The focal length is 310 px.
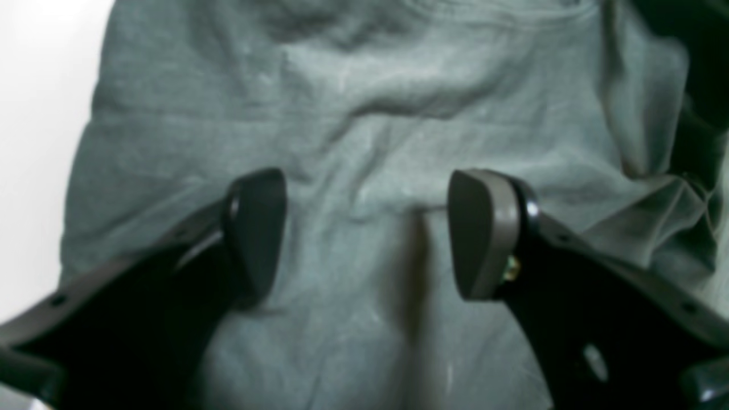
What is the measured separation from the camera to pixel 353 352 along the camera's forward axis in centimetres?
14.2

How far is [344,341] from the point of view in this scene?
0.141 m
